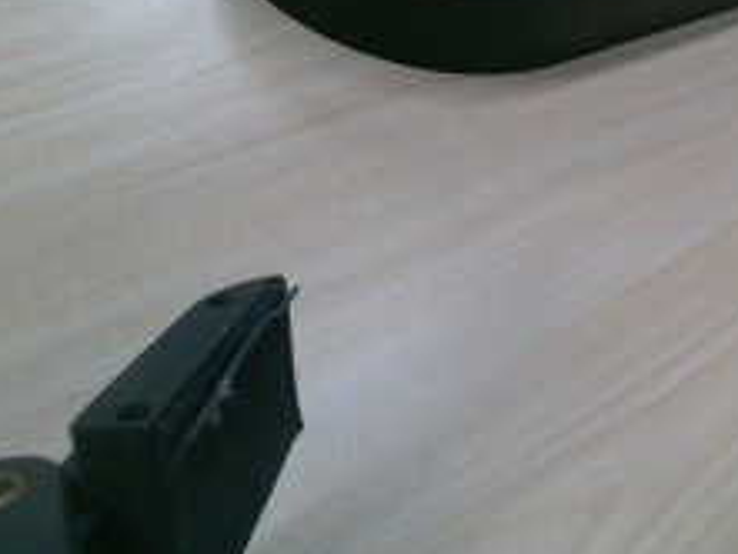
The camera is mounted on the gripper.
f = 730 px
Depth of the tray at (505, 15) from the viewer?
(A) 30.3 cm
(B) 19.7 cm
B

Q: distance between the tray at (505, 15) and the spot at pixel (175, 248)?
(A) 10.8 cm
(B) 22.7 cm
A

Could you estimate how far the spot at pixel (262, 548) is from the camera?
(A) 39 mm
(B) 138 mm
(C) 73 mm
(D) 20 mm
B

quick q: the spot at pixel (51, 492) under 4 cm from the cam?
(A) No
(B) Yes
A

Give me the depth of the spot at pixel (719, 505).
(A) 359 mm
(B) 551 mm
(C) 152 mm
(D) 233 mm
C

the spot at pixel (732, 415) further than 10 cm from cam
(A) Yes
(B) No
A

